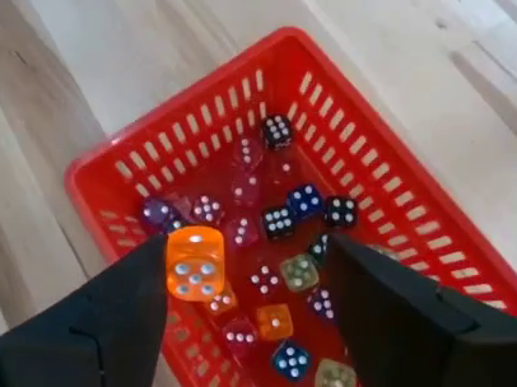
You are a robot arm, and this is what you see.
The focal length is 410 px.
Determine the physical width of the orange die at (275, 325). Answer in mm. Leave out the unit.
15

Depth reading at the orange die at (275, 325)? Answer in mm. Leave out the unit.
181

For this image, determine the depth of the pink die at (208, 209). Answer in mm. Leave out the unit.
199

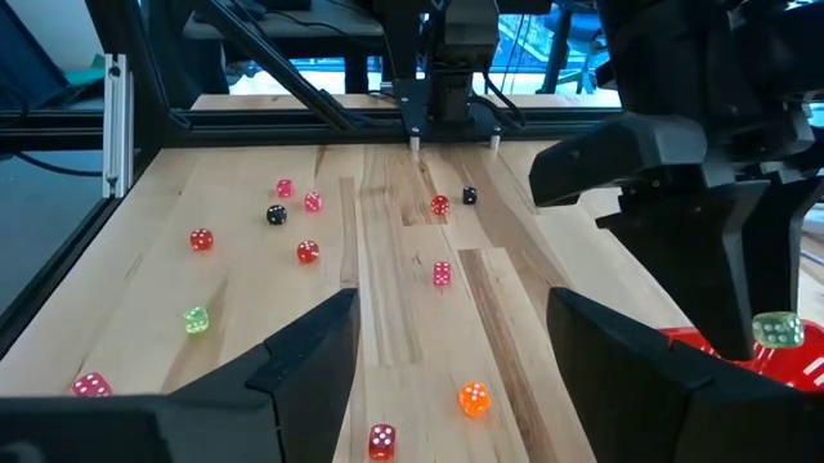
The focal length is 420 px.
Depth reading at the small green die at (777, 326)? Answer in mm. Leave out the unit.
184

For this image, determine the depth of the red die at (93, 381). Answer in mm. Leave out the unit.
238

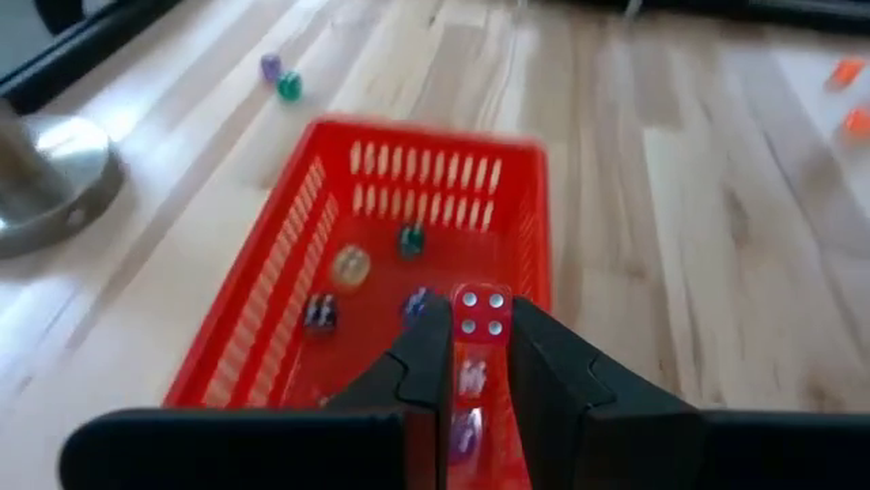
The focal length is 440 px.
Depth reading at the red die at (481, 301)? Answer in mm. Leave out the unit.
96

